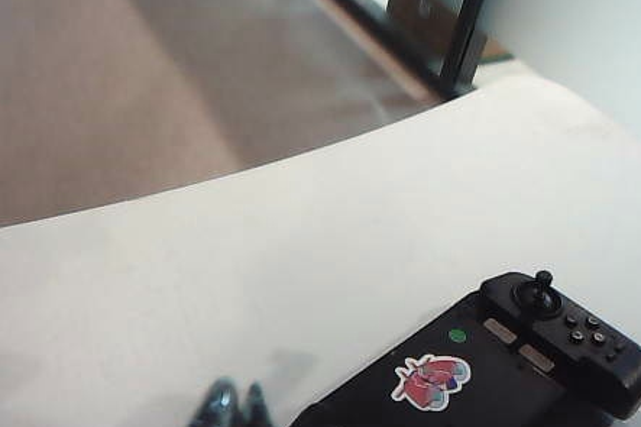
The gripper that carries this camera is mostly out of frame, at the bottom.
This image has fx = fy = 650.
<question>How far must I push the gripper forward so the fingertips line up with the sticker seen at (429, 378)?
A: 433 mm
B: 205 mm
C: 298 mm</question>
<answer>B</answer>
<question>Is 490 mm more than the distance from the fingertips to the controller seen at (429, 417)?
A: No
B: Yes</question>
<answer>B</answer>
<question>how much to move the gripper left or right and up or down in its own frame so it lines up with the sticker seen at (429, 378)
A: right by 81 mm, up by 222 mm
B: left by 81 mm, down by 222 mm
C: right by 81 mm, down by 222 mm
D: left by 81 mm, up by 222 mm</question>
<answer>C</answer>
